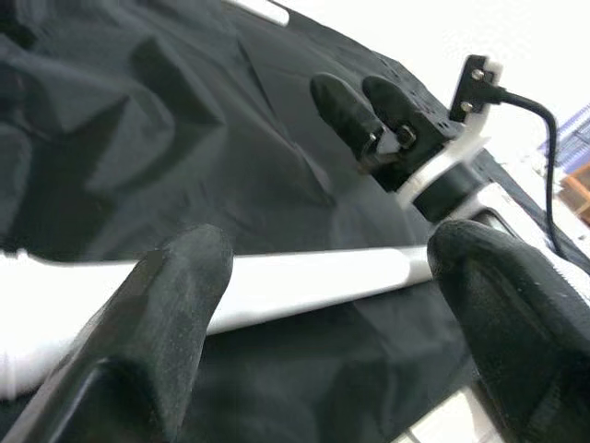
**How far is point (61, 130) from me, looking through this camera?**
about 0.220 metres

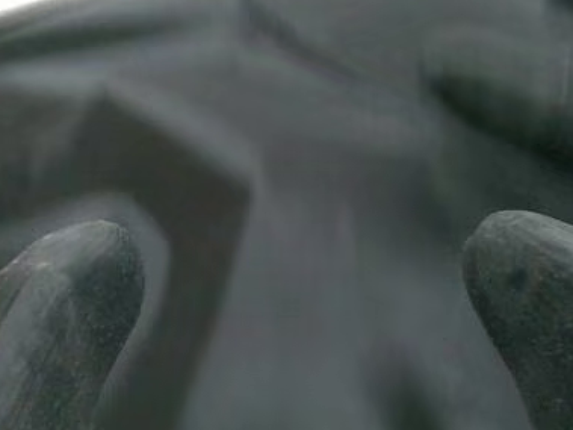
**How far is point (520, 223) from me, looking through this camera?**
about 0.091 metres

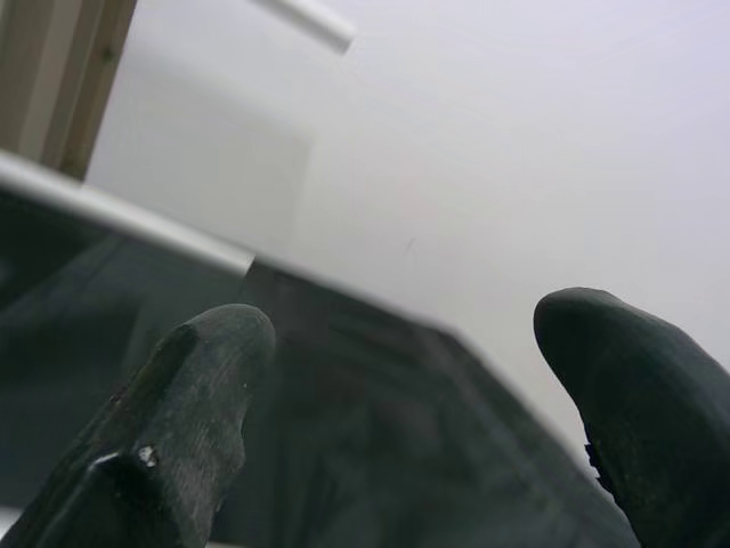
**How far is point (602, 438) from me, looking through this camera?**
about 0.078 metres

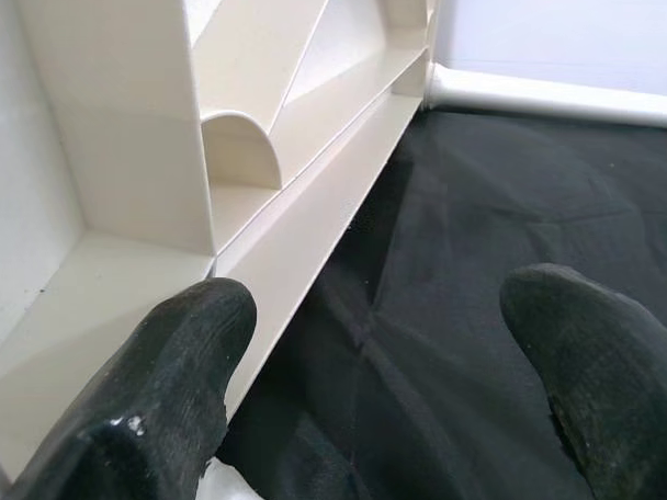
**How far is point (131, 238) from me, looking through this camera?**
about 0.107 metres

